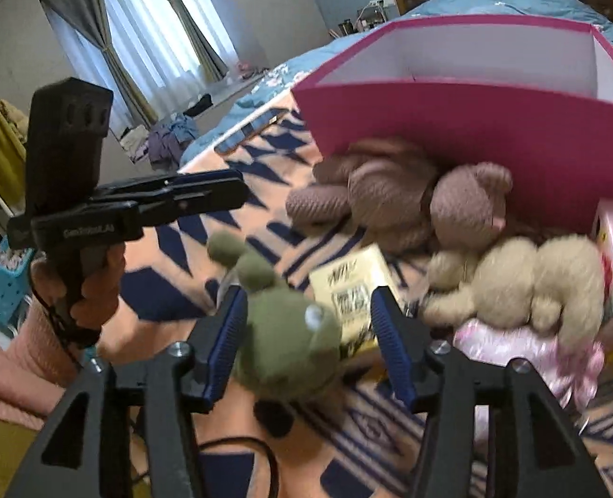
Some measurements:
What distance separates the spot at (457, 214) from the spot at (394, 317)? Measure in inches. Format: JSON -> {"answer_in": 3.6}
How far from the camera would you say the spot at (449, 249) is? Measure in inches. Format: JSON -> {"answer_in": 6.7}
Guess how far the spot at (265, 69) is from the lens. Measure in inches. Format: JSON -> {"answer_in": 86.8}
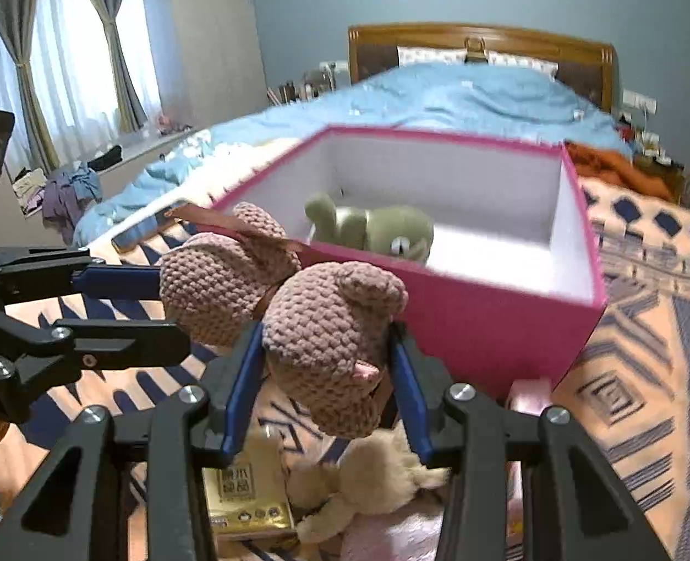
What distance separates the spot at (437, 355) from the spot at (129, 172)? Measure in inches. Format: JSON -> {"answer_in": 90.5}
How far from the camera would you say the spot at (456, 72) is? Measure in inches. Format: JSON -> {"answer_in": 57.8}
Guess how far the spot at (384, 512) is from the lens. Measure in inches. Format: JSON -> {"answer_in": 6.2}
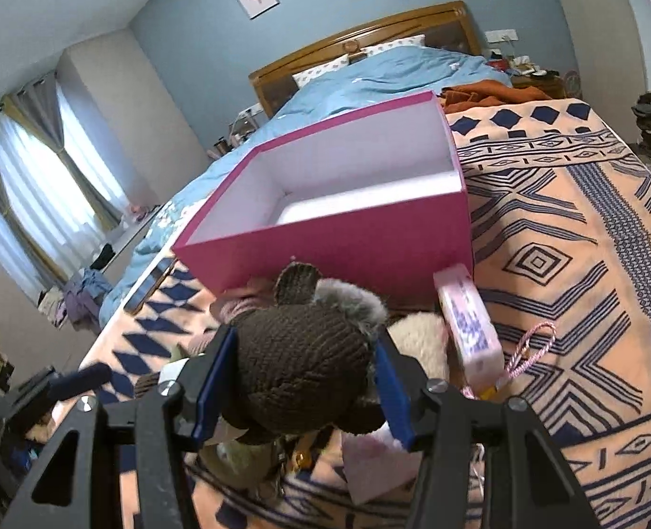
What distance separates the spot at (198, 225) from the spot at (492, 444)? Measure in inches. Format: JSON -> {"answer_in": 13.7}
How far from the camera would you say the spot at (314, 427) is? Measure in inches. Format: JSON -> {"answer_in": 4.0}
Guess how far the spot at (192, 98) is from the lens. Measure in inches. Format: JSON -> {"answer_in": 90.5}
